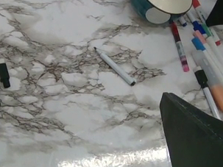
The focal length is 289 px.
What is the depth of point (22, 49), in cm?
42.6
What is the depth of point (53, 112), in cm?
39.8
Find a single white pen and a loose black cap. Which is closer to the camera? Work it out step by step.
Single white pen: pixel (114, 66), depth ≈ 45.9 cm
Loose black cap: pixel (4, 73), depth ≈ 38.8 cm
Comparison: 38.8 < 45.9
Closer to the camera: loose black cap
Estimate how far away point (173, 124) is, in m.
0.128
